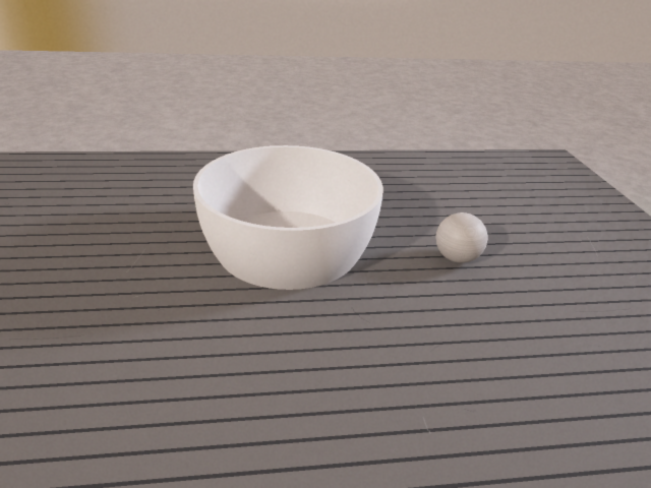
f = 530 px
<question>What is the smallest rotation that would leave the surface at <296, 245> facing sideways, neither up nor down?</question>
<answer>4°.</answer>
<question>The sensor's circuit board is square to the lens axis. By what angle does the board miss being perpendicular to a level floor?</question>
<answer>33°.</answer>
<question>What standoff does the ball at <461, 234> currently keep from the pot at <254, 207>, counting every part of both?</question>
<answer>50 millimeters.</answer>
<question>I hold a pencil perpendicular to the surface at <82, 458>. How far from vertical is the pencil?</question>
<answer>0°.</answer>
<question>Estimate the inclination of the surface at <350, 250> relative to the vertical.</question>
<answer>12°.</answer>
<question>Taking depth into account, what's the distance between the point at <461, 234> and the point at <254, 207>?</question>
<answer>181 millimeters.</answer>
